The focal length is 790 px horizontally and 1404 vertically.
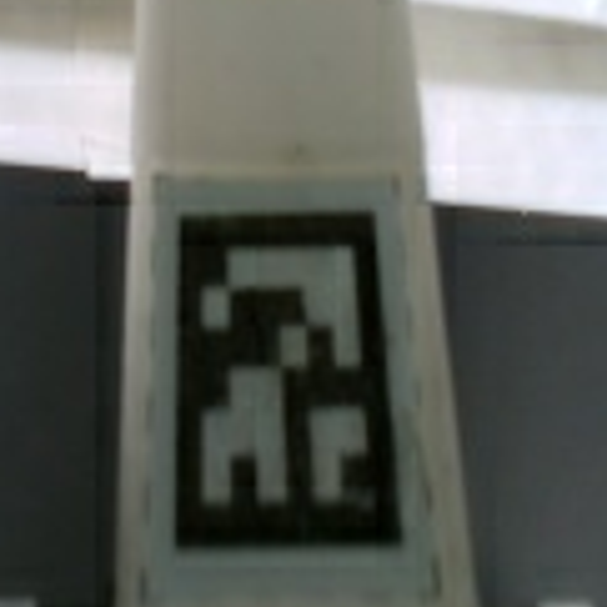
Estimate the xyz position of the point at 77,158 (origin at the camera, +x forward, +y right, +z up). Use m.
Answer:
(0.178, -0.052, 0.019)

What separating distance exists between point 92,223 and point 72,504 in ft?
0.301

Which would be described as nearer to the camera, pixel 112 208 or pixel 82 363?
pixel 112 208

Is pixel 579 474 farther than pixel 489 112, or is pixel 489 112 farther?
pixel 579 474

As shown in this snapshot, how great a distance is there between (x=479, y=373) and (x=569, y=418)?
33 mm

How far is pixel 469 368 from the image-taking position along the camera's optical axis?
0.261 meters

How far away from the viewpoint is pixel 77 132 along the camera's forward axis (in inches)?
6.90

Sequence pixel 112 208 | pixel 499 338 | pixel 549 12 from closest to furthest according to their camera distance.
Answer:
pixel 549 12 → pixel 112 208 → pixel 499 338

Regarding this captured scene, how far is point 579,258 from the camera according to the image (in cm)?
23.9

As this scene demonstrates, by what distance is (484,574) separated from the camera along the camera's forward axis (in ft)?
1.038

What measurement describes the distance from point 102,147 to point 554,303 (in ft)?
0.461

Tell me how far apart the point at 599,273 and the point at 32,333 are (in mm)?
176

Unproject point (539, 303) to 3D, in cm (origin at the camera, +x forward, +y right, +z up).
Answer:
(24.7, 7.0, 0.0)

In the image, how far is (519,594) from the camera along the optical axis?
0.324 m

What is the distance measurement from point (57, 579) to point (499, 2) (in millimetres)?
238

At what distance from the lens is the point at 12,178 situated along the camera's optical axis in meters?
0.225

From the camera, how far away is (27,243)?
237 millimetres

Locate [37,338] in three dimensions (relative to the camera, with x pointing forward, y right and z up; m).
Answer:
(0.257, -0.088, -0.007)

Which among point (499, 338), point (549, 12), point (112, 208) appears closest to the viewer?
point (549, 12)

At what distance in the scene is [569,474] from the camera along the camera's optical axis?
0.286m

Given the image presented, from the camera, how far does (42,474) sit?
292mm
